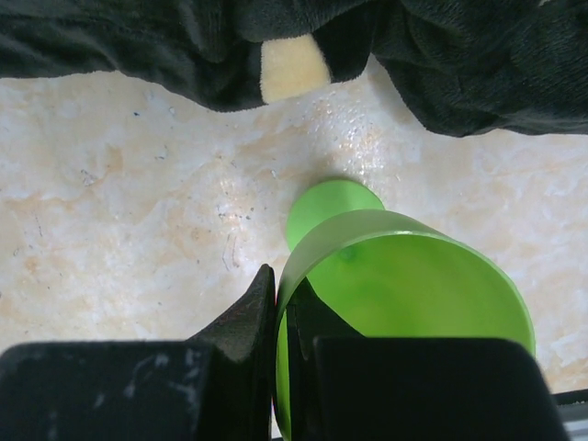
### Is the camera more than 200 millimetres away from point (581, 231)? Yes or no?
Yes.

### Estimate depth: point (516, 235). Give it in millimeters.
289

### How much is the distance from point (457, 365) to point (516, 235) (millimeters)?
305

